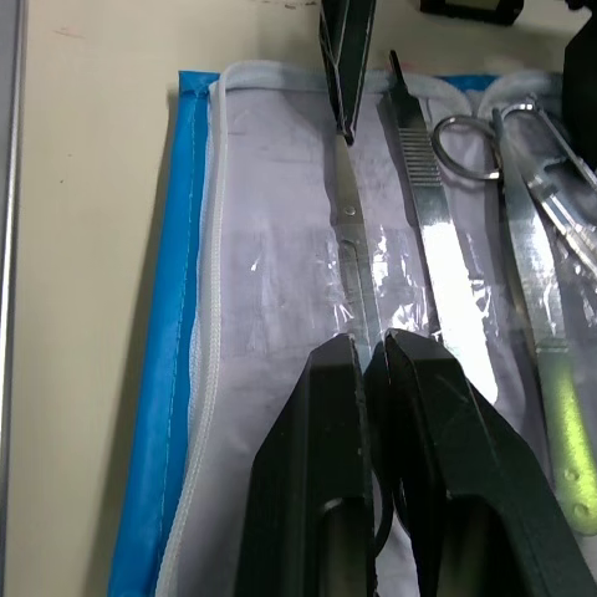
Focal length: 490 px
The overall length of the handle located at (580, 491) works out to four centimetres.
